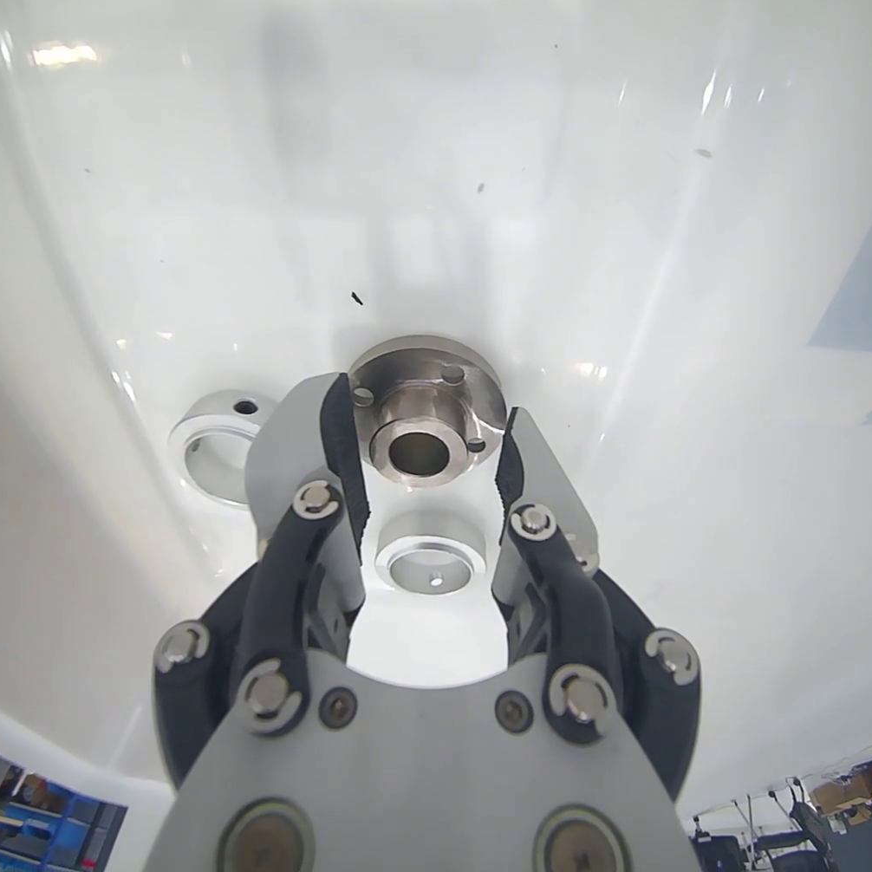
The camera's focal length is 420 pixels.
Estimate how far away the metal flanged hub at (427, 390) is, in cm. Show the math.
Physical span ≈ 4.6 cm
Opposite edges: (420, 336), (440, 484)
Apparent span = sqrt((440 - 420)^2 + (484 - 336)^2) = 149 px
Depth = focal length * physical span / apparent span = 420 * 4.6 / 149 = 13.0 cm
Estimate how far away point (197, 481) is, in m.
0.15
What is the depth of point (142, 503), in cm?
18.5
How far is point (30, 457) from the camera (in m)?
0.16
